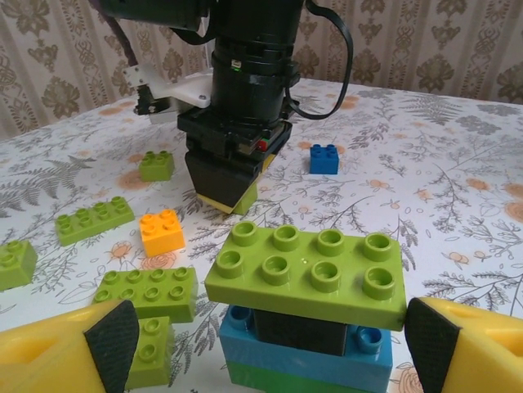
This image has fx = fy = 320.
> Sideways, where's the blue brick located at (324, 159) compared to the fingertips?
It's 2.5 inches right.
> How far must you still advance to be level with the orange brick located at (161, 232)?
About 5.9 inches.
> how much left or right till im lined up with the orange brick located at (161, 232)
Maybe 3.4 inches left.
> How far in front of the end effector tip, along its axis, is the blue brick located at (324, 159)?
10.5 inches along the approach axis.
